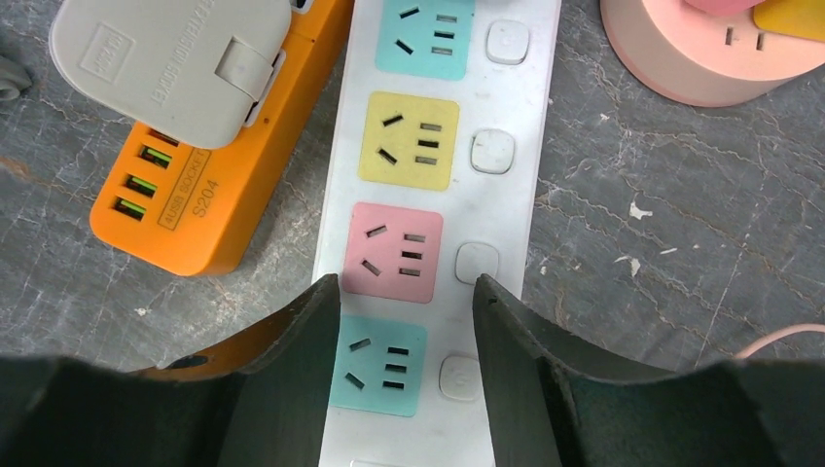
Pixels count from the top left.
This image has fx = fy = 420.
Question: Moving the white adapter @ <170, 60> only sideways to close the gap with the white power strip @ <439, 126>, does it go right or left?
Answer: Right.

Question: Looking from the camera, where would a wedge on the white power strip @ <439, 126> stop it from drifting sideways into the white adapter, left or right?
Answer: Left.

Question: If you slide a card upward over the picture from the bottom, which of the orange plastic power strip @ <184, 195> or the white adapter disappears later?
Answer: The white adapter.

